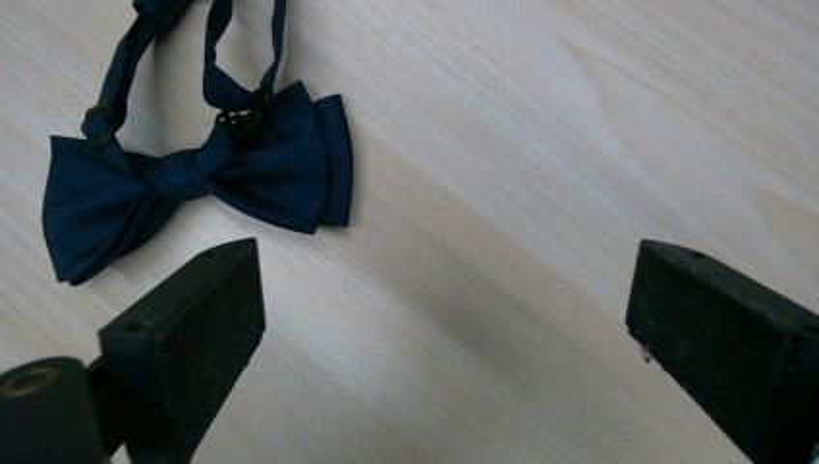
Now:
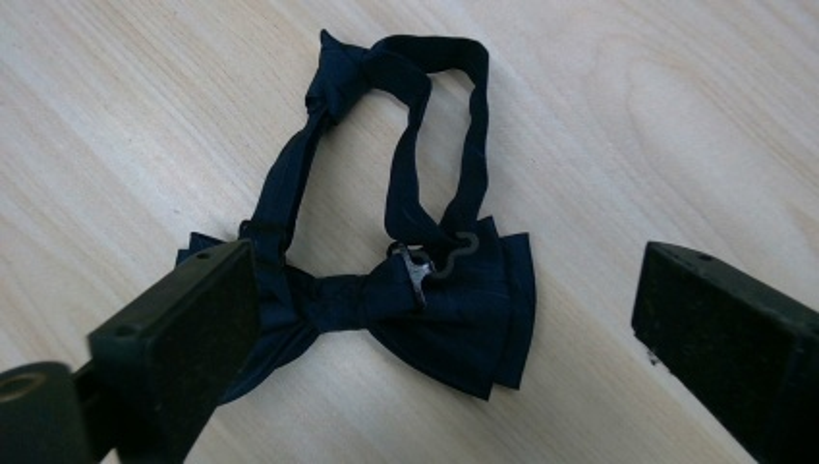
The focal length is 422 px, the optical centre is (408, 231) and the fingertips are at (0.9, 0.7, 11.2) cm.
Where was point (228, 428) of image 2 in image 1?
[101, 295]
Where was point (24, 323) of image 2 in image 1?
out of view
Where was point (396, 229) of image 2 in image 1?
[215, 98]
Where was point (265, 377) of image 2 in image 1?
[127, 253]
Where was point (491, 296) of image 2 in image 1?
[304, 145]
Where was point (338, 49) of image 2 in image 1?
out of view
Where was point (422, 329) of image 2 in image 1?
[251, 183]
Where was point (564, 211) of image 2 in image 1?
[373, 74]
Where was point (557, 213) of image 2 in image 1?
[366, 76]
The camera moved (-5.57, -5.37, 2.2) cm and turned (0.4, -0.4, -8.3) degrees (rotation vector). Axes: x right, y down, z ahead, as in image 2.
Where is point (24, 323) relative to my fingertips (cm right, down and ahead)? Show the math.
Match in image 1: out of view, so can't triangulate
Depth ≈ 14.9 cm
Right of the camera ≈ -13.7 cm
Down from the camera ≈ 3.3 cm
Offset = (right, down, depth) − fingertips = (-13.7, 3.3, 14.9) − (0.9, 0.7, 11.2) = (-14.6, 2.6, 3.7) cm
Between the fingers? no
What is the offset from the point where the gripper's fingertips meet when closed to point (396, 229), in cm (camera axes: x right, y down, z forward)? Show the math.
Match in image 1: (215, 98)
Lens distortion: small
With the camera's turn undone = (215, 98) rotated by (-0.4, 0.4, 8.3) degrees = (240, 76)
Parallax in x = 240 − 396 = -156 px
Pixels from centre = 240 − 408 = -168 px
Depth = (focal length × move right − pixels from centre × move ahead) ÷ parallax = (422 × (-5.57) − (-168) × 2.2) ÷ (-156) = (-2350.54 − (-369.6)) ÷ (-156) = -1980.94 ÷ (-156) = 12.7 cm
Right of the camera = (x − centre x) × depth ÷ focal length = (396 − 408) × 12.7 ÷ 422 = -0.4 cm
Down from the camera = (y − centre y) × depth ÷ focal length = (229 − 231) × 12.7 ÷ 422 = -0.1 cm
Offset = (right, down, depth) − fingertips = (-0.4, -0.1, 12.7) − (0.9, 0.7, 11.2) = (-1.3, -0.8, 1.5) cm
Between the fingers? no
